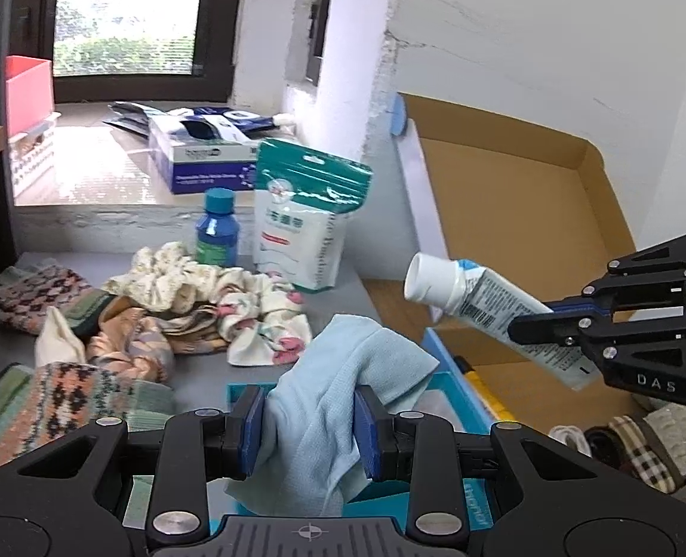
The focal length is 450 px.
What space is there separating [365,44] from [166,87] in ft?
2.988

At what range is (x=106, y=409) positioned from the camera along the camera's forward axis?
0.243 meters

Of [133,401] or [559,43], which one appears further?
[559,43]

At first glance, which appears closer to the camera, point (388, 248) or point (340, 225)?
point (340, 225)

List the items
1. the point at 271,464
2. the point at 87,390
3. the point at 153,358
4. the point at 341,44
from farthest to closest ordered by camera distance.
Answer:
1. the point at 341,44
2. the point at 153,358
3. the point at 87,390
4. the point at 271,464

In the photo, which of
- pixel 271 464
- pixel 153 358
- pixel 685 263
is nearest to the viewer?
pixel 271 464

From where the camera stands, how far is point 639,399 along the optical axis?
17.31 inches

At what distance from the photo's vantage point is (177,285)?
14.43 inches

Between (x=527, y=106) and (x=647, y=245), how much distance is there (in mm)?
406

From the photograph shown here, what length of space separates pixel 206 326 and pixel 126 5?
1.200 metres

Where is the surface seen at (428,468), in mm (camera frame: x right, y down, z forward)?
(17, 36, 79)

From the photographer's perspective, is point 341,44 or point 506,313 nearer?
point 506,313

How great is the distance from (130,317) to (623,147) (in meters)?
0.736

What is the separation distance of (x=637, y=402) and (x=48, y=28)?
1.625 m

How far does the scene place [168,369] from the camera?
30.2cm

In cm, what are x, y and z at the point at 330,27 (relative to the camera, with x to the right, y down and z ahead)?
(-1.4, -42.4, 67.0)

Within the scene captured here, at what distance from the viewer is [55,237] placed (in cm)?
45.5

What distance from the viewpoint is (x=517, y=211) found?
0.520 meters

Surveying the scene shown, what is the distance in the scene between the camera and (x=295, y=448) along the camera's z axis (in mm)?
132

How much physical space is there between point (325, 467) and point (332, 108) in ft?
2.000

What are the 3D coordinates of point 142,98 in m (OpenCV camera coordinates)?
(-0.593, -0.548, 1.175)

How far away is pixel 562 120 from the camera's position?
22.03 inches

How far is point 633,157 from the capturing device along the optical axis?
626mm
